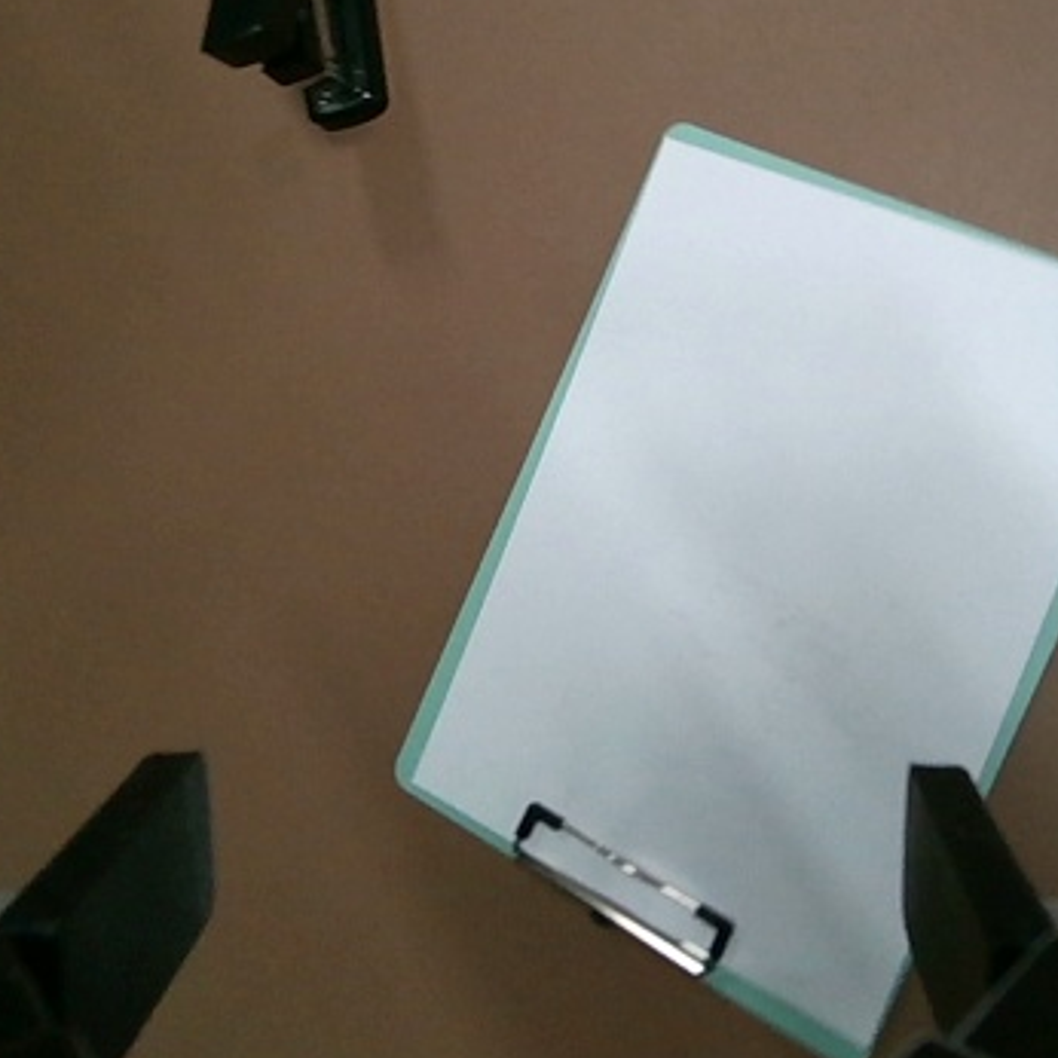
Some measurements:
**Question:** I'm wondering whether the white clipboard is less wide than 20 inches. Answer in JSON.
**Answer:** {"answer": true}

